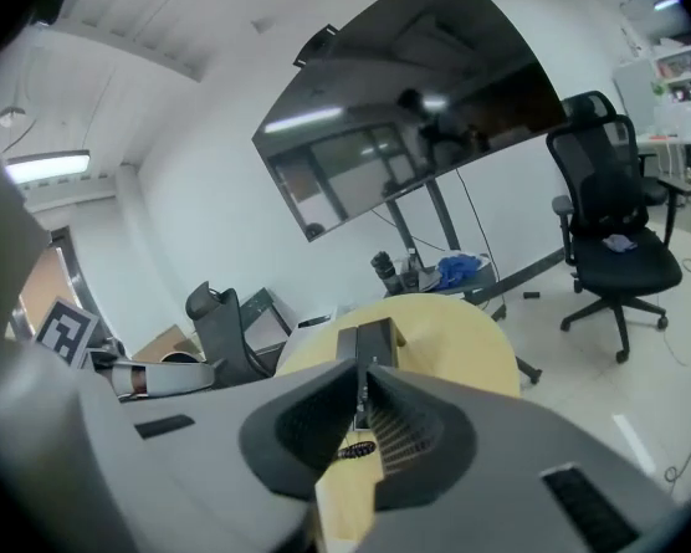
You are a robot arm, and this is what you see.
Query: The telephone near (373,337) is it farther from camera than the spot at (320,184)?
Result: no
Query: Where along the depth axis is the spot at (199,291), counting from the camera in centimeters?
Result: 93.1cm
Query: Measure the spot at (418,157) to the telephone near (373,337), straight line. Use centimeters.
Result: 56.5cm
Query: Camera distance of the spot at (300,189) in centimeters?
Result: 83.4cm
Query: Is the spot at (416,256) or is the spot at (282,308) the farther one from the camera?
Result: the spot at (282,308)
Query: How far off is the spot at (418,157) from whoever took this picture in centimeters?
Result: 51.5cm
